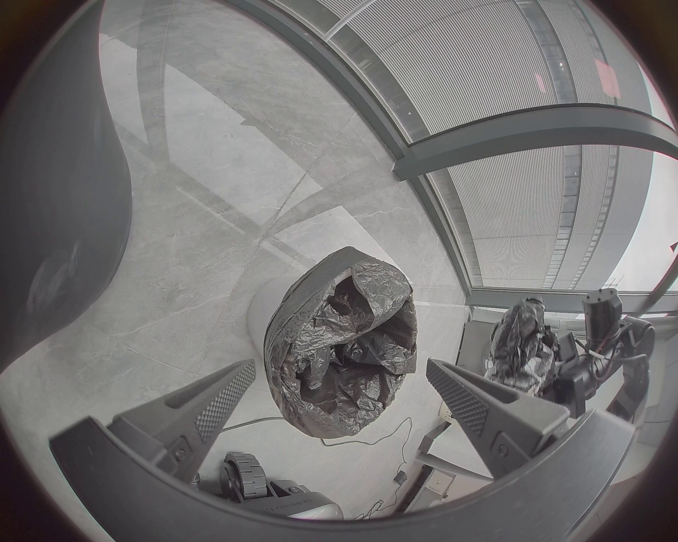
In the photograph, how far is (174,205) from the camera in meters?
0.242

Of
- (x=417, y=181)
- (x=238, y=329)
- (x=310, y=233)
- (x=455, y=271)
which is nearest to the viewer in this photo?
(x=238, y=329)

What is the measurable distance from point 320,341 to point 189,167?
0.376 meters

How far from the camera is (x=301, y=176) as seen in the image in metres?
0.409

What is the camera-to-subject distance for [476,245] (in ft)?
3.376

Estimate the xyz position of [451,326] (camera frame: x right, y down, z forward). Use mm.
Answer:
(848, 409, 1227)

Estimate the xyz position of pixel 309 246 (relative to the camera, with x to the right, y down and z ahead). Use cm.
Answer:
(-7.1, -6.2, 43.2)

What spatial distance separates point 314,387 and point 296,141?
0.506 meters

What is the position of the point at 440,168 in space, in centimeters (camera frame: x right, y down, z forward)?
(38.1, -39.1, 57.5)

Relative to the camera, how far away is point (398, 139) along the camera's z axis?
637 millimetres

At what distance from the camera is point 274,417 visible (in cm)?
36.4

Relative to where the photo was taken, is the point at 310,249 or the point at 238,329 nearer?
the point at 238,329

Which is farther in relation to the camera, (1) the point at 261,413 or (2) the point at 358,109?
(2) the point at 358,109

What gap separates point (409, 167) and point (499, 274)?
1187 millimetres

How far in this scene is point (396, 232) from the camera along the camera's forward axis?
685mm

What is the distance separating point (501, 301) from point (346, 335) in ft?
5.871

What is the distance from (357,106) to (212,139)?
0.545m

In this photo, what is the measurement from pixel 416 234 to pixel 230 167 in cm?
76.0

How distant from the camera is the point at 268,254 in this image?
0.366 m

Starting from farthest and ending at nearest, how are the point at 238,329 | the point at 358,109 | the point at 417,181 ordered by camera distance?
the point at 417,181 > the point at 358,109 > the point at 238,329

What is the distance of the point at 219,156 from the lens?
28.4 cm

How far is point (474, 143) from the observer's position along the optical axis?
17.06 inches

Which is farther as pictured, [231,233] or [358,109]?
[358,109]
